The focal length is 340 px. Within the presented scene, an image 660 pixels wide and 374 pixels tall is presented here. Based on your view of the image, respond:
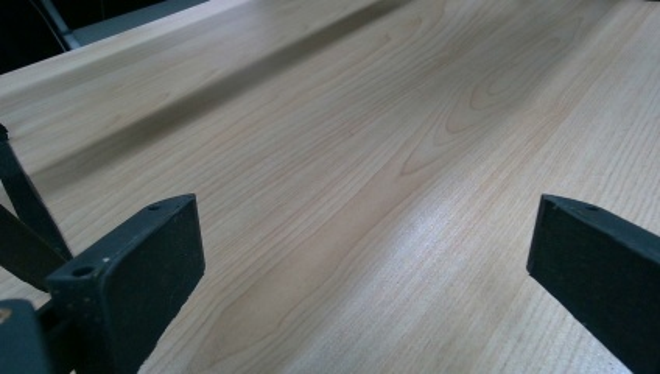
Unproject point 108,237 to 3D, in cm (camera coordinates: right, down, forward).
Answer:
(-4.6, 1.1, 7.0)

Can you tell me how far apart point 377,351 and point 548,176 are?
11.8 cm

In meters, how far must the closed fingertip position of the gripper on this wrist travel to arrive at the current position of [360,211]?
0.05

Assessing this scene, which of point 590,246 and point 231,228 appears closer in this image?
point 590,246

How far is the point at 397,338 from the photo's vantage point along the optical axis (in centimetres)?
11.7

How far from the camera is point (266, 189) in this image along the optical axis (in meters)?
0.18

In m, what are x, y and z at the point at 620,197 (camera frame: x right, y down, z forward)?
(0.129, 0.004, 0.148)

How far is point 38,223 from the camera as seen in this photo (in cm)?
18.3

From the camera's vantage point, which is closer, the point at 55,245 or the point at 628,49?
the point at 55,245

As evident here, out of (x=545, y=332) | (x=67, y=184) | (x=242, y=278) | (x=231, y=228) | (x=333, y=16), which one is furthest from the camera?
(x=333, y=16)

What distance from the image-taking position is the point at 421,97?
0.746 feet

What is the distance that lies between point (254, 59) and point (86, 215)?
0.643 feet

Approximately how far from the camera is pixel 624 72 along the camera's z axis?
0.22 metres

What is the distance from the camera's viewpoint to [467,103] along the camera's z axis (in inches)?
8.48

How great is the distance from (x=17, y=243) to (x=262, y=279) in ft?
0.31

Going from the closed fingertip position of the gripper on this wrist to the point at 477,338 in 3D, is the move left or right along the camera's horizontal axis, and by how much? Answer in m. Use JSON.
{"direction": "right", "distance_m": 0.040}

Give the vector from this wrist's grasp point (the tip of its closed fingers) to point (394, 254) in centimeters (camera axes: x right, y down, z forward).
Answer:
(1.7, 2.2, 2.9)

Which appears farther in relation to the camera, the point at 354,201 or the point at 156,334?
the point at 354,201

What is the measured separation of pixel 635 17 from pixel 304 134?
0.29 meters

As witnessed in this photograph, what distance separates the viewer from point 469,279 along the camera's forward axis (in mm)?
130

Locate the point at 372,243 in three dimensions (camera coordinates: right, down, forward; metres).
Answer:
(0.019, 0.025, 0.147)

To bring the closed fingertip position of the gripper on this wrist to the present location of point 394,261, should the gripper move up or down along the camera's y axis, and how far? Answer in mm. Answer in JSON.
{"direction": "down", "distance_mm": 24}

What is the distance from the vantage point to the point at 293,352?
0.387ft

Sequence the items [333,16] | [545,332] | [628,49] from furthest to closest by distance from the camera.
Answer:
[333,16]
[628,49]
[545,332]

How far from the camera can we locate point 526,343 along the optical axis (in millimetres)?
111

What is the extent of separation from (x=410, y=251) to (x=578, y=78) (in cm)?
18.2
